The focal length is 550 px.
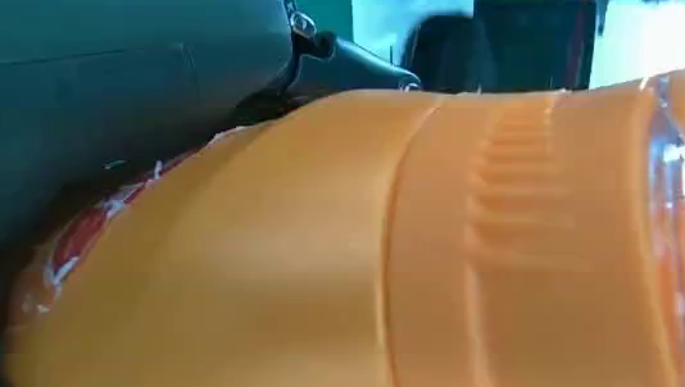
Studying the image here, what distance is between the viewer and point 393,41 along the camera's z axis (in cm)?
83.5

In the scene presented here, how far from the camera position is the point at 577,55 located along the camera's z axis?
1492 mm

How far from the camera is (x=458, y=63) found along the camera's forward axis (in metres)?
0.842

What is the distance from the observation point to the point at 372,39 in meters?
0.771
